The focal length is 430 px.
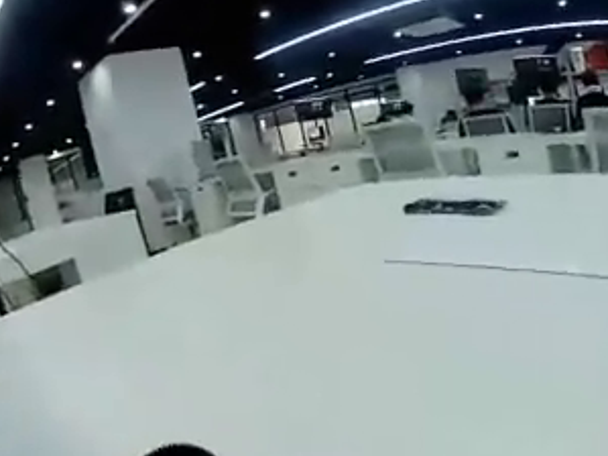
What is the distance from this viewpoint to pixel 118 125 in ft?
14.066

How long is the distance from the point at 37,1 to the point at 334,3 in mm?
3239

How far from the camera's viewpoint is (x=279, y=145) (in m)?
5.563

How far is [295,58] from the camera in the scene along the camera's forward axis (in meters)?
5.720

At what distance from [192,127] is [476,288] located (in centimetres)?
489.9

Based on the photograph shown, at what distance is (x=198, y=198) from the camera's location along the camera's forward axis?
3699 millimetres

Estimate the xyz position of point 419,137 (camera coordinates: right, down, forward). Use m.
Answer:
(0.613, -0.486, 2.182)

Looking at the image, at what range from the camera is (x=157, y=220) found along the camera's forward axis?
4.340m

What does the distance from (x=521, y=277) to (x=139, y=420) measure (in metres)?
0.287

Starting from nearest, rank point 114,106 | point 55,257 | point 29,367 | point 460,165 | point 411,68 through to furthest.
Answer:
1. point 29,367
2. point 55,257
3. point 460,165
4. point 114,106
5. point 411,68

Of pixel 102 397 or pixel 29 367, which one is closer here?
pixel 102 397

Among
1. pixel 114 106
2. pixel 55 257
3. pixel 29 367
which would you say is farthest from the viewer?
pixel 114 106

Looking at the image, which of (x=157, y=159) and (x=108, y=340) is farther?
(x=157, y=159)

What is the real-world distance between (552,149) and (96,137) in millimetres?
4591

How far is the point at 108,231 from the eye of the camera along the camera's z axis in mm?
1981

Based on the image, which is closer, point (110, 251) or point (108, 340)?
point (108, 340)

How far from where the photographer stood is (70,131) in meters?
4.866

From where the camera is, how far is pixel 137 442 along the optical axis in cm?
18.1

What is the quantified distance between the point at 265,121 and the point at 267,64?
36.89 inches

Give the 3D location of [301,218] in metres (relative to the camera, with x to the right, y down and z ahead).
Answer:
(-0.003, -0.016, 0.742)

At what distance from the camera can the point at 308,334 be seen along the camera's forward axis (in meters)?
0.280

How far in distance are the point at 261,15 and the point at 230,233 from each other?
471.8 centimetres

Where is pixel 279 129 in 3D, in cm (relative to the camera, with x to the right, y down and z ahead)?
(-29.2, -129.9, 553.9)
